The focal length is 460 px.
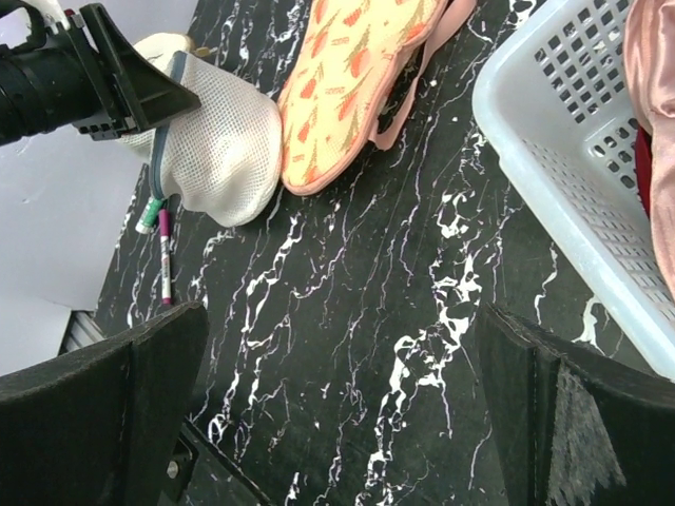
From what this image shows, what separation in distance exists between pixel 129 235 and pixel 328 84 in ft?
1.53

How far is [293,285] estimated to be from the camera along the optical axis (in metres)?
0.50

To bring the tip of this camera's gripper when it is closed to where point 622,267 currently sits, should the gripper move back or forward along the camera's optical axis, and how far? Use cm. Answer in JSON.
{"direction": "forward", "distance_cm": 7.0}

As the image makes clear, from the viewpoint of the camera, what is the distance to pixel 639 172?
0.29 metres

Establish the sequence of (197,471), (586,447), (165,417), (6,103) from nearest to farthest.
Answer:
(586,447) < (165,417) < (6,103) < (197,471)

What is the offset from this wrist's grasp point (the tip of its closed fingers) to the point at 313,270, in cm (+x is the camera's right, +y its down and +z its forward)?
(-2.5, 0.0, 33.3)

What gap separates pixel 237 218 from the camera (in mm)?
518

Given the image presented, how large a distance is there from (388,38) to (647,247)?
11.06 inches

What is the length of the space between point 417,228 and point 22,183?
615 millimetres

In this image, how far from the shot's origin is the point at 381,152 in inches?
17.93

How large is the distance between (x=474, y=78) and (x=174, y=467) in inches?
21.53

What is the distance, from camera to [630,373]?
8.2cm

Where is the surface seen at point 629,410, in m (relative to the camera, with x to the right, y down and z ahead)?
(0.043, 0.023, 0.064)

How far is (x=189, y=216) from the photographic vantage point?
0.65 metres

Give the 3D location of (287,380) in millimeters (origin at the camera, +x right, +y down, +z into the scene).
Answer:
(-51, 132, 478)

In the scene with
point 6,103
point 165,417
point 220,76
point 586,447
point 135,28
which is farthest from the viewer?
point 135,28

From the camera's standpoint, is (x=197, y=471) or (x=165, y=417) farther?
(x=197, y=471)

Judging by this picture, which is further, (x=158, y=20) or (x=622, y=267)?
(x=158, y=20)

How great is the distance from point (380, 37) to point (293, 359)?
32.7 centimetres

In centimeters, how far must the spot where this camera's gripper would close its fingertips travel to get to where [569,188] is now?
18.1

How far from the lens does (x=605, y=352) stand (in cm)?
29.8

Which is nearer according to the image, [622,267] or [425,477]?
[622,267]

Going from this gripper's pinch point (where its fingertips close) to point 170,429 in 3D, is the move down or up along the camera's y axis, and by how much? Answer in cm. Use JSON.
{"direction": "down", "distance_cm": 2.7}

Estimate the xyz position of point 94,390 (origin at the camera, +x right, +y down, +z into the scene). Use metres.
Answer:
(-0.045, 0.025, 0.086)

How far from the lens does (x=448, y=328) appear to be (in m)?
0.37

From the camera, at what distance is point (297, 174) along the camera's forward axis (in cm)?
46.2

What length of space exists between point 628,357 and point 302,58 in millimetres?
409
